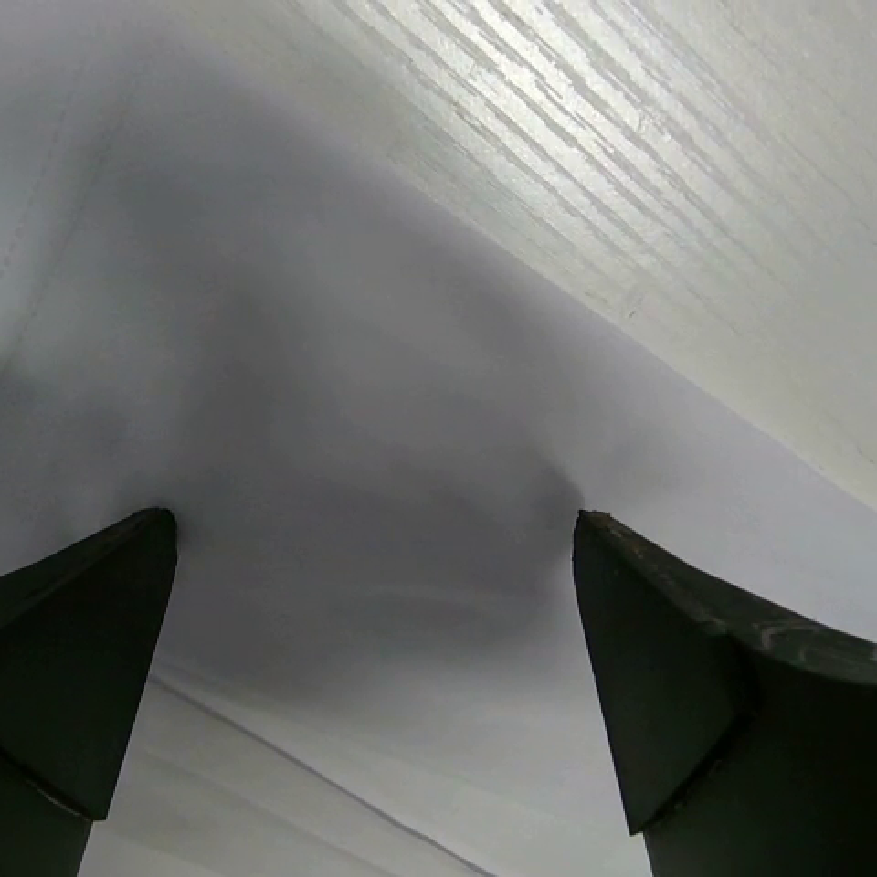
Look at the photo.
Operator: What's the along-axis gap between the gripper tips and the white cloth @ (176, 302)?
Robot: It's 2.2 cm.
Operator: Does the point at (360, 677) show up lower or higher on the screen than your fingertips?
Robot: The point at (360, 677) is lower in the frame.
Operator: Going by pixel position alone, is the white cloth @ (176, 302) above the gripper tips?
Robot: Yes.
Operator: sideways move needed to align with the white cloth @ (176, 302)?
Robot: Looks like 3.5 cm to the left.
